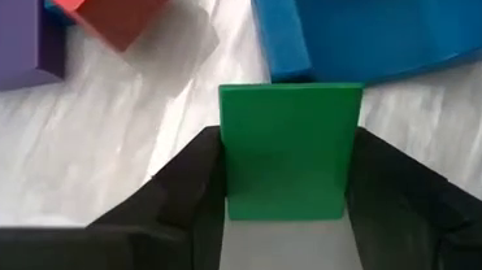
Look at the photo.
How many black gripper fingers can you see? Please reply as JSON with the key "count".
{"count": 2}
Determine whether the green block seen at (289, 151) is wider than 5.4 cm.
no
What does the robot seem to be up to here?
picking up a green block
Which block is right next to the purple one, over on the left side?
the red block
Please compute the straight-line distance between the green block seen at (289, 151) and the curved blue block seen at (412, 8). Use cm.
approximately 5 cm
